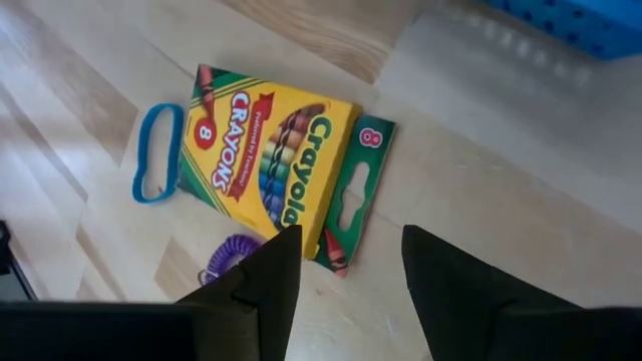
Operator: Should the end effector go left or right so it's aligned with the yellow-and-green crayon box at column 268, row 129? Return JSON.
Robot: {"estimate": "left"}
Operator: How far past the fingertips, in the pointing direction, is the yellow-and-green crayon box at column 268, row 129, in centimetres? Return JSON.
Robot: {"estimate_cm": 5.6}
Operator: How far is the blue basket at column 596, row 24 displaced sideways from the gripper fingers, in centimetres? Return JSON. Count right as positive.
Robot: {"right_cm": 6.1}
